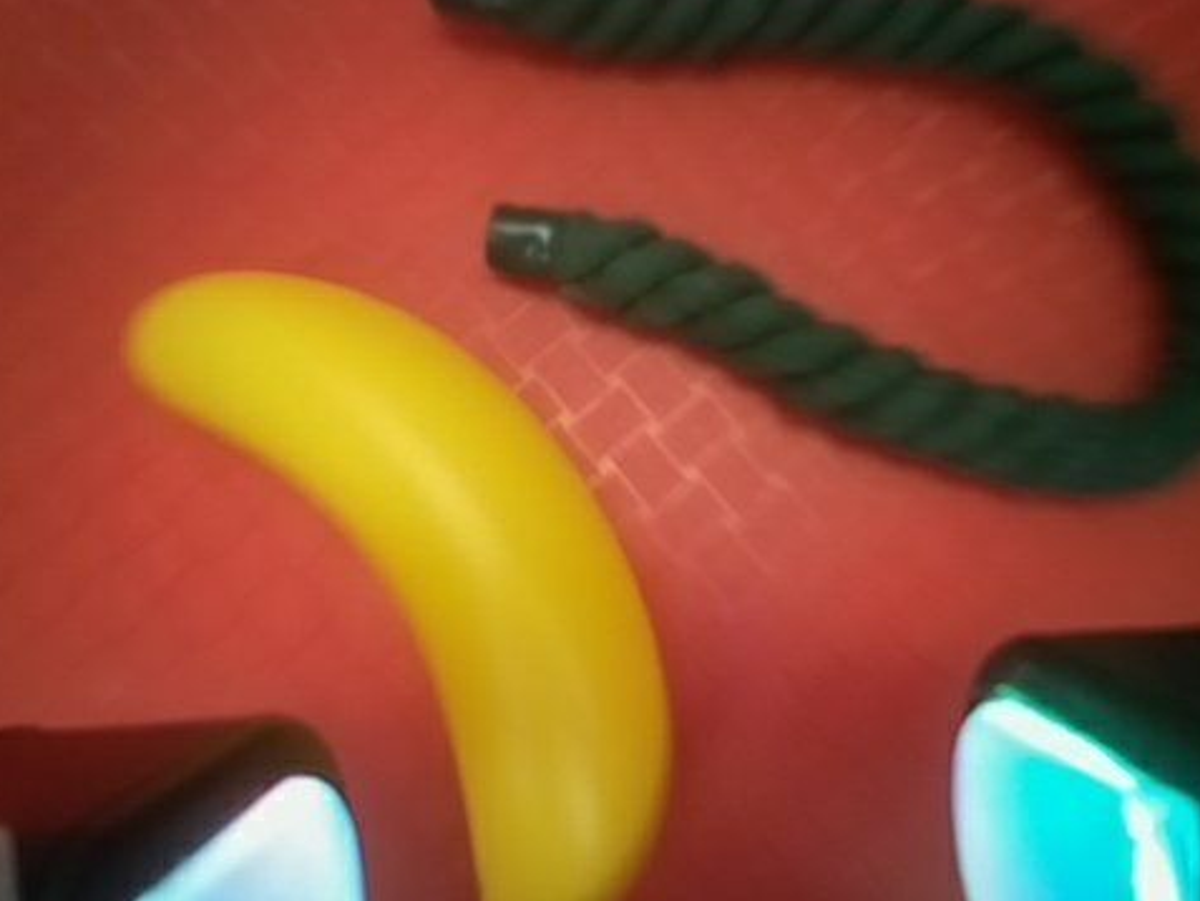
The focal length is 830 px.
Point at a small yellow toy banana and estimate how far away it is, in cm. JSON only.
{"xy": [444, 544], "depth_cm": 8.8}
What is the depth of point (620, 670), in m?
0.090
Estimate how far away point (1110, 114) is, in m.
0.113
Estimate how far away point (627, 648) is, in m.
0.091
